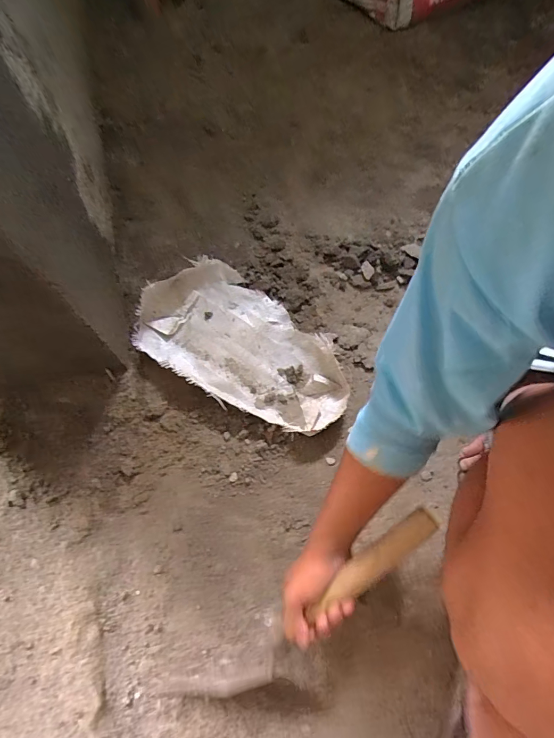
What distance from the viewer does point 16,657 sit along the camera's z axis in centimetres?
55.5

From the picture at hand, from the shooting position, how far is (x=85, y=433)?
679mm

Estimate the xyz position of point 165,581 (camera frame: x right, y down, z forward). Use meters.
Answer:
(-0.169, 0.322, 0.607)

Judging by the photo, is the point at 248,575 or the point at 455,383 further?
the point at 248,575

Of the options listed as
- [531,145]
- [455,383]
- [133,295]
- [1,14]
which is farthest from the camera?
[133,295]

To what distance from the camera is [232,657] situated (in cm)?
56.9

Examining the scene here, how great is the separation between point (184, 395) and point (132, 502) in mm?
201

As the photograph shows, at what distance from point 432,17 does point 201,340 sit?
1178 mm

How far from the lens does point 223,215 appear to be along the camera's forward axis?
890mm

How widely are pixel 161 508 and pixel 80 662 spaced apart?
8.90 inches

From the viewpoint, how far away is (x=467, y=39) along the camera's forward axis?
1.178m

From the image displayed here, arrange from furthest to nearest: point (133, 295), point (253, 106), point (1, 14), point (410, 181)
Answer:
point (253, 106) → point (410, 181) → point (133, 295) → point (1, 14)

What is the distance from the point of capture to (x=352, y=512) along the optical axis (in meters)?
0.481

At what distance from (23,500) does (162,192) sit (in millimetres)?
770

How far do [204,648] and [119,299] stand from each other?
610 mm

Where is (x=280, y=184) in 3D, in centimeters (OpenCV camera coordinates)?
(0.7, -44.2, 96.9)

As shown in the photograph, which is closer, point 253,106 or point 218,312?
point 218,312

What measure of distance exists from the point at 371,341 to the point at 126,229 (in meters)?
0.555

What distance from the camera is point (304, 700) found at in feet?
1.822

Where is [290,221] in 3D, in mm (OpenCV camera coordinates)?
(29, -322, 885)

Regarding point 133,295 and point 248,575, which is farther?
point 133,295

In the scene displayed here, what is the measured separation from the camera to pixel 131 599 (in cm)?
59.8

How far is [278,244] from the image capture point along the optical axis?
0.852 m
